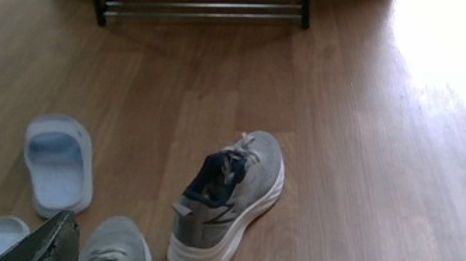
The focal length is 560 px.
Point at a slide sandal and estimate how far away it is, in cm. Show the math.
Position in the image: (58, 142)
Endpoints: (29, 169), (91, 158)
Size in the image = sqrt((91 - 29)^2 + (169 - 158)^2) = 63 px
Physical size ≈ 9.4 cm
Depth = focal length * physical size / size in the image = 560 * 9.4 / 63 = 83.6 cm
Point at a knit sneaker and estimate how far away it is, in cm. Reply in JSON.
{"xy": [239, 183], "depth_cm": 71.2}
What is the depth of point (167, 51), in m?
1.211
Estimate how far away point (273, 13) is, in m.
1.369
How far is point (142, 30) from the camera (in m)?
1.297
